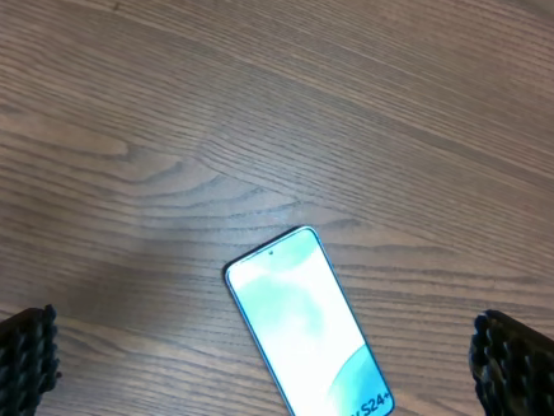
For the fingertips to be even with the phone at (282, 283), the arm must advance 16.6 cm.
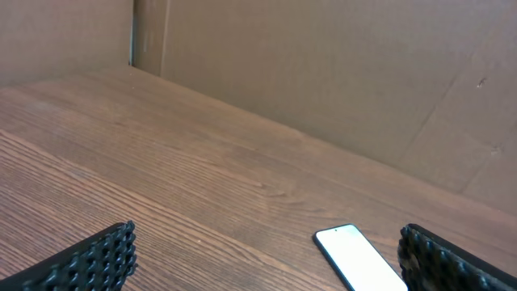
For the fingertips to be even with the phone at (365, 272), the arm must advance 13.7 cm.
